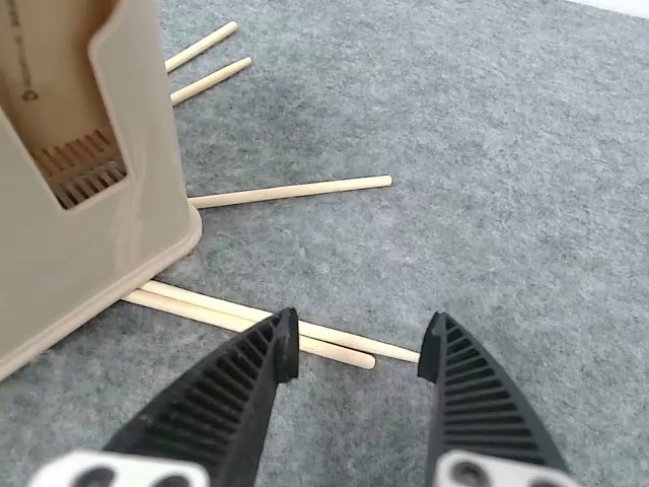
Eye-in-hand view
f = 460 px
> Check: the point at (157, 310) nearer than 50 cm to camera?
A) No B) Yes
B) Yes
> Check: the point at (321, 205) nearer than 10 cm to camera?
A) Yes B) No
B) No
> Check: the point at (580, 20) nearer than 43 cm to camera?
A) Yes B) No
A) Yes
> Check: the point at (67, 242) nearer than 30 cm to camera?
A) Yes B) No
A) Yes
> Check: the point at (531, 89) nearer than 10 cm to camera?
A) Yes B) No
B) No
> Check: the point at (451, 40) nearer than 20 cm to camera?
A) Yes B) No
B) No
